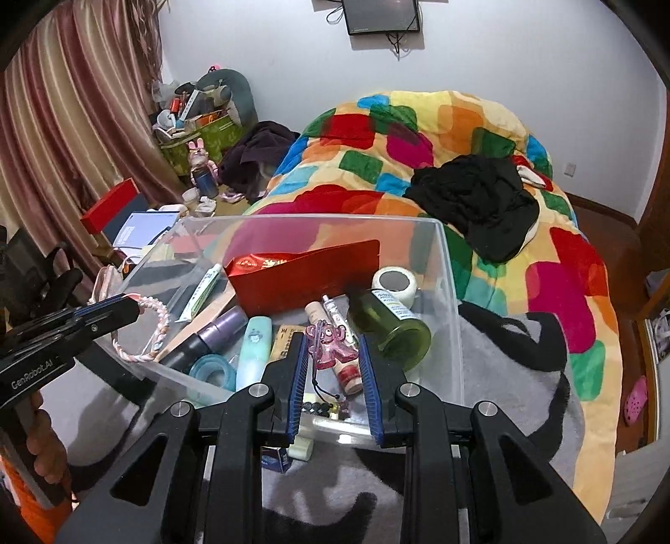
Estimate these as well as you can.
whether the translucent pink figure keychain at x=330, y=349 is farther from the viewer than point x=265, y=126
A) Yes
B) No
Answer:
B
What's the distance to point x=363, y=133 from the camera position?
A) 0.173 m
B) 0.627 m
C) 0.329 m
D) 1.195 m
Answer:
B
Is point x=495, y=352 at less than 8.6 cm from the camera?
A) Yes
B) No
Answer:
B
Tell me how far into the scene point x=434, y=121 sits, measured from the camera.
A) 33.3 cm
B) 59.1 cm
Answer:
B
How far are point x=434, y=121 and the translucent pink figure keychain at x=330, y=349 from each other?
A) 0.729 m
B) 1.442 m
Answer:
A
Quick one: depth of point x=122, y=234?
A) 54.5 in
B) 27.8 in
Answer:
B
